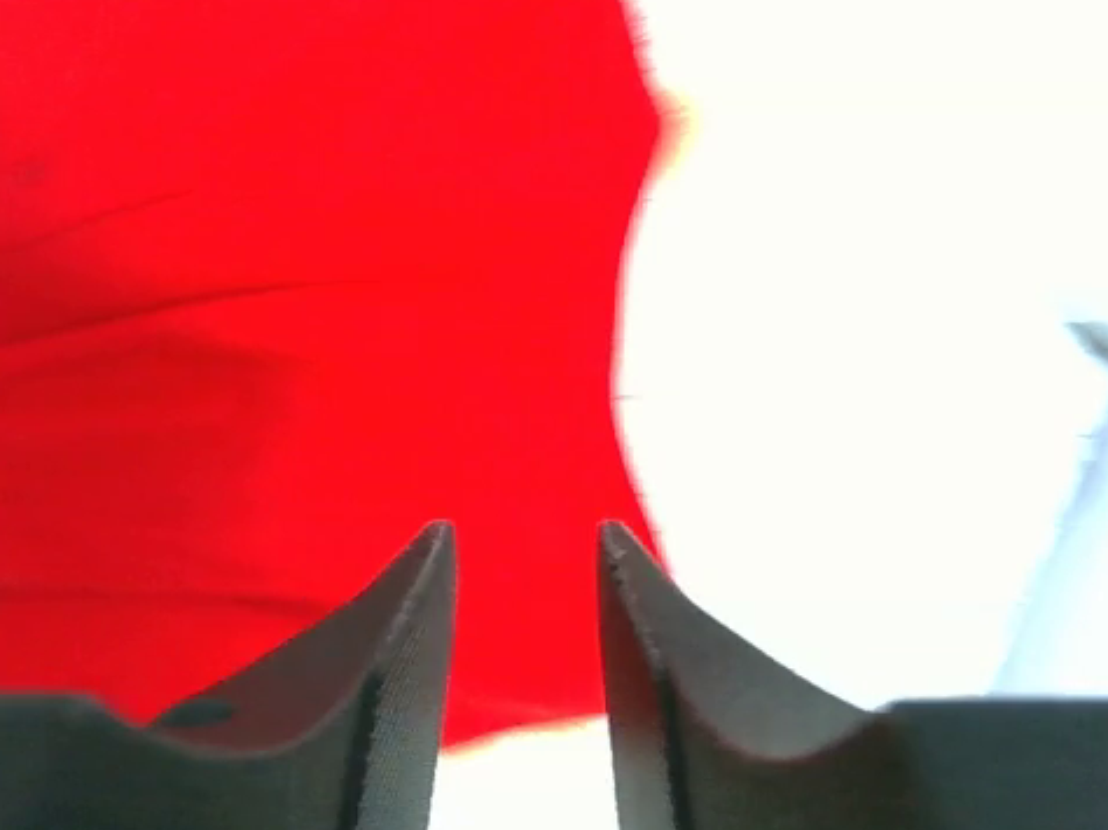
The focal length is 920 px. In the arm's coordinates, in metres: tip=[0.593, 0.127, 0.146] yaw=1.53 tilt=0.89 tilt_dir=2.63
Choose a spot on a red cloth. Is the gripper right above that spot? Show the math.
Red cloth: at (206, 237)
Spot straight below the gripper: (311, 451)
Gap right in the image ≈ -0.025 m
Gap up in the image ≈ 0.058 m
Image right, in the arm's axes = (cos(yaw), sin(yaw)) = (cos(1.53), sin(1.53)) = (0.041, 0.999)
Image up, in the arm's axes = (-sin(yaw), cos(yaw)) = (-0.999, 0.041)
Move = gap right × image right + gap up × image up = -0.025 × (0.041, 0.999) + 0.058 × (-0.999, 0.041) = (-0.059, -0.023) m
New position = tip + move = (0.593, 0.127) + (-0.059, -0.023) = (0.534, 0.104) m
Distance to move = √((-0.059)² + (-0.023)²) = 0.063 m
Lined up (within 0.02 m)? 0.063 ≥ 0.02, so no
